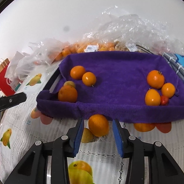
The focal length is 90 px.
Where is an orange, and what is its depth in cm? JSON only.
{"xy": [98, 125], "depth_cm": 12.5}
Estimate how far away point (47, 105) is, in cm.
15.1
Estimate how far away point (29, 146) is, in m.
0.130
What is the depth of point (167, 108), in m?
0.112
